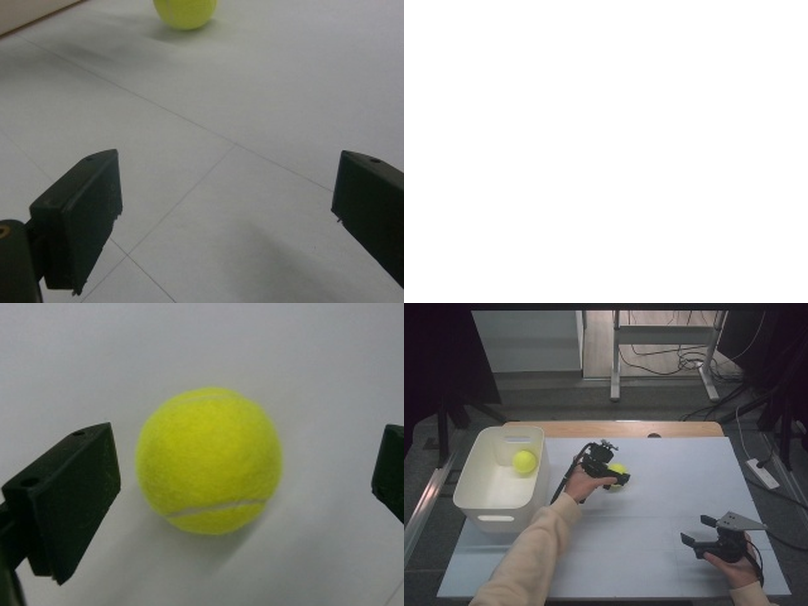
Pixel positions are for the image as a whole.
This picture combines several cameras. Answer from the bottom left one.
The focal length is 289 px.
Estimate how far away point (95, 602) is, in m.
0.137
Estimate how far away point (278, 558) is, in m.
0.156
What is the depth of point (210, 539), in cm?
15.4
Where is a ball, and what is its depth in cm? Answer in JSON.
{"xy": [208, 461], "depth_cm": 10.4}
